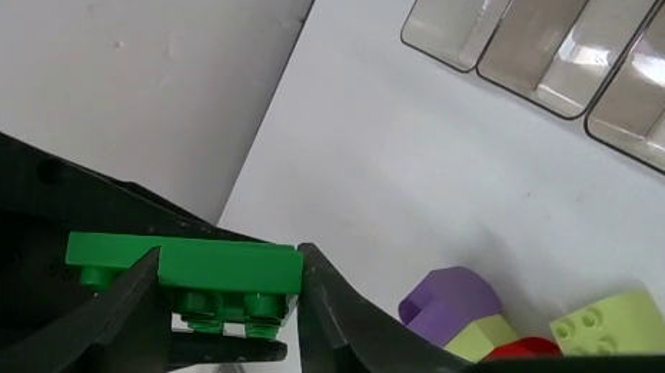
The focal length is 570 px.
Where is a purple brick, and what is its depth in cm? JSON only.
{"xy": [451, 296], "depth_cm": 33.8}
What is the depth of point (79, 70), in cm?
63.0
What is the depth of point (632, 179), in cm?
30.5
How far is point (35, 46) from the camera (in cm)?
59.8
